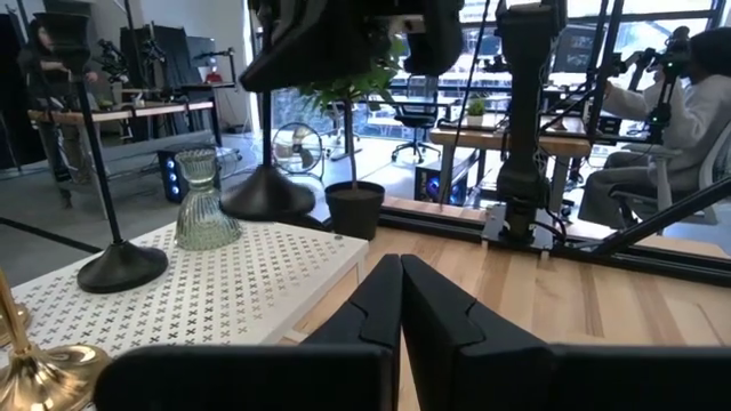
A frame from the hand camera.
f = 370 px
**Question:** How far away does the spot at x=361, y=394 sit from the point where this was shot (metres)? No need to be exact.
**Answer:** 0.04 m.

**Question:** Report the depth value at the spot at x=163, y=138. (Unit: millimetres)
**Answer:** 3627 mm.

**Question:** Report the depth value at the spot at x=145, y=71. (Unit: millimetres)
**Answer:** 3528 mm.

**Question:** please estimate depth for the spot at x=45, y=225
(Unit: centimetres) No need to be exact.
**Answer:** 311 cm.

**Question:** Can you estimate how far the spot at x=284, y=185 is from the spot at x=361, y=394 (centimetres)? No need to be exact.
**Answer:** 24 cm.

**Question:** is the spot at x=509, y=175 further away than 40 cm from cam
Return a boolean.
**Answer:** True

